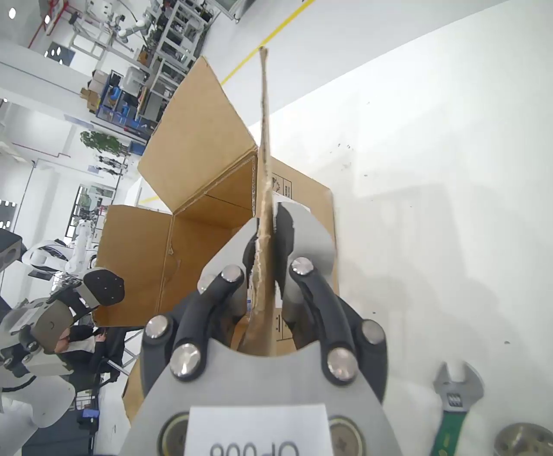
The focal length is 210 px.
Query: Figure out the depth difference between the surface at (50, 154) and the closer surface at (331, 194)
Result: Estimated 460 cm.
Query: From the camera, how far is the surface at (176, 30)?
Result: The camera is 403 cm from the surface at (176, 30).
Query: Depth-wise, the surface at (84, 174) or the surface at (367, 69): which comes first?
Result: Looks like the surface at (367, 69).
Query: Depth reading at the surface at (423, 322)?
Result: The camera is 21 cm from the surface at (423, 322).
Query: What's the distance from my viewpoint to the surface at (118, 180)?
Result: The depth is 582 cm.
Query: Estimate the true distance between the surface at (118, 180) and the surface at (84, 174).
Result: Around 81 cm.
Query: Taking depth into account, what's the distance between the surface at (176, 30) and the surface at (331, 194)?
Result: About 576 cm, straight-line.
